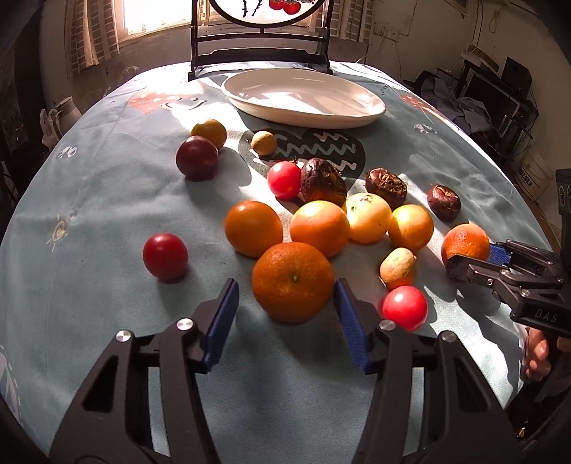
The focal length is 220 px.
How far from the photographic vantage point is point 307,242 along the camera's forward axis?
0.13m

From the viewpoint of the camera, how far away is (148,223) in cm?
15.3

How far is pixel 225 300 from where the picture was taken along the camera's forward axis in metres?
0.10

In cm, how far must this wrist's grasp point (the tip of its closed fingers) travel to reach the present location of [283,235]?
4.0

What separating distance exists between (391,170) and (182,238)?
22.3 centimetres

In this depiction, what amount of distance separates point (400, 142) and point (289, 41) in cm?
102.0

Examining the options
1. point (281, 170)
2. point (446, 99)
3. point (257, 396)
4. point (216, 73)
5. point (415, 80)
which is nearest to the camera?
point (257, 396)

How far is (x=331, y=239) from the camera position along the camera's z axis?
5.10 inches

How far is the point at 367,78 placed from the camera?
1.616 feet

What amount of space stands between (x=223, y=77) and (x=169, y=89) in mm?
118

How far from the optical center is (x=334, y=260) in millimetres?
148

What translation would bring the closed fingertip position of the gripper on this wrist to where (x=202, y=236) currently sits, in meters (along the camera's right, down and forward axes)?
(-0.060, -0.027, 0.021)

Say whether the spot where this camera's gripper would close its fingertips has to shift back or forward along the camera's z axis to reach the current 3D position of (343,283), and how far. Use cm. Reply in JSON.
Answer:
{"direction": "back", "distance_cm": 2.1}

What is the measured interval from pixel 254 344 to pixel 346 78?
0.60 m

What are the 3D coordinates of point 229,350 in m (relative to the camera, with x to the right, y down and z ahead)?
(-0.032, 0.070, 0.107)

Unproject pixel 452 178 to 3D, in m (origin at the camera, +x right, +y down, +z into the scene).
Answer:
(0.232, -0.066, 0.236)

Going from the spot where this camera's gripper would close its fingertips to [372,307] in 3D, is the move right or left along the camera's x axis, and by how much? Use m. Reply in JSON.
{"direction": "right", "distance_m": 0.039}

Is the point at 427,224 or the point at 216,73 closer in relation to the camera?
the point at 427,224

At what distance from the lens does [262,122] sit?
9.99 inches

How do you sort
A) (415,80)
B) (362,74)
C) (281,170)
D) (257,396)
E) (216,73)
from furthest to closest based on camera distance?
(415,80), (362,74), (216,73), (281,170), (257,396)

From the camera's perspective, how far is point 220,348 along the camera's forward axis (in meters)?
0.08

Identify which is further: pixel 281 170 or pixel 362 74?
pixel 362 74

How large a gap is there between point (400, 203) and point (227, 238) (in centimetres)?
15.1

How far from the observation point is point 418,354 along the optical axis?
61mm

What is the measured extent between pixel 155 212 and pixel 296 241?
0.12 meters

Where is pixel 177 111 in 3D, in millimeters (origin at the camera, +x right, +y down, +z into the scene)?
(-167, -176, 274)

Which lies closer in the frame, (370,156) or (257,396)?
(257,396)
